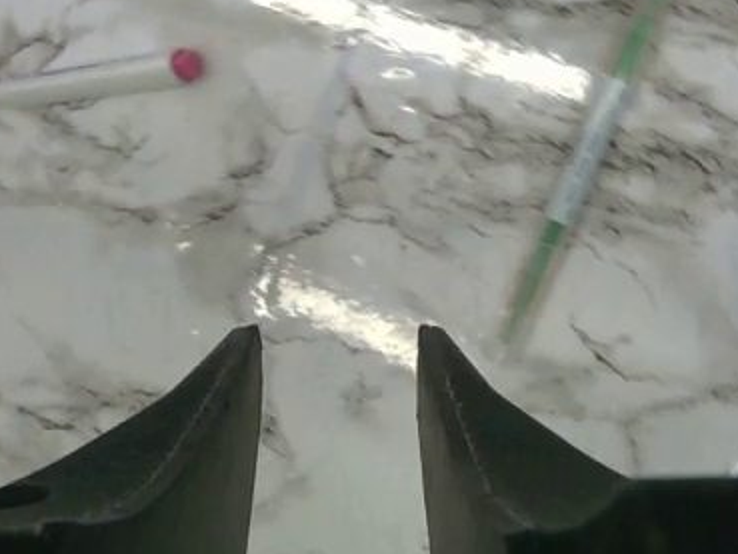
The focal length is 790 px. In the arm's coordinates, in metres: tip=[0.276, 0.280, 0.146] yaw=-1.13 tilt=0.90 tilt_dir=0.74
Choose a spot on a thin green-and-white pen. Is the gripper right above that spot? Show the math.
Thin green-and-white pen: pixel (613, 99)
Where the gripper would land: (483, 288)
Gap right in the image: about 0.044 m
Gap up in the image: about 0.062 m
Image right, in the arm's axes = (cos(yaw), sin(yaw)) = (cos(-1.13), sin(-1.13)) = (0.427, -0.904)
Image up, in the arm's axes = (-sin(yaw), cos(yaw)) = (0.904, 0.427)
Move = gap right * image right + gap up * image up = 0.044 * (0.427, -0.904) + 0.062 * (0.904, 0.427) = (0.075, -0.013) m
Target = tip + move = (0.276, 0.280) + (0.075, -0.013) = (0.351, 0.267) m
Length of the move = sqrt(0.075^2 + (-0.013)^2) = 0.076 m
Lined up (within 0.02 m)? 0.076 >= 0.02, so no
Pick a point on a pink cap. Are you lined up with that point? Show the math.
Pink cap: pixel (187, 63)
Where the gripper would land: (483, 288)
Gap right in the image: about -0.110 m
Gap up in the image: about 0.084 m
Image right, in the arm's axes = (cos(yaw), sin(yaw)) = (cos(-1.13), sin(-1.13)) = (0.427, -0.904)
Image up, in the arm's axes = (-sin(yaw), cos(yaw)) = (0.904, 0.427)
Move = gap right * image right + gap up * image up = -0.110 * (0.427, -0.904) + 0.084 * (0.904, 0.427) = (0.029, 0.135) m
Target = tip + move = (0.276, 0.280) + (0.029, 0.135) = (0.305, 0.415) m
Length of the move = sqrt(0.029^2 + 0.135^2) = 0.138 m
Lined up (within 0.02 m)? 0.138 >= 0.02, so no
